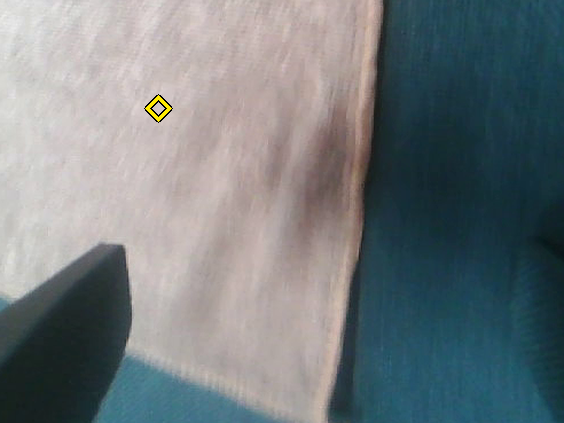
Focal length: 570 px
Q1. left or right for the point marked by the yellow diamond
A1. Left.

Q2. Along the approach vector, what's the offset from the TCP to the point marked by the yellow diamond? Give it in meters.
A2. 0.055 m.

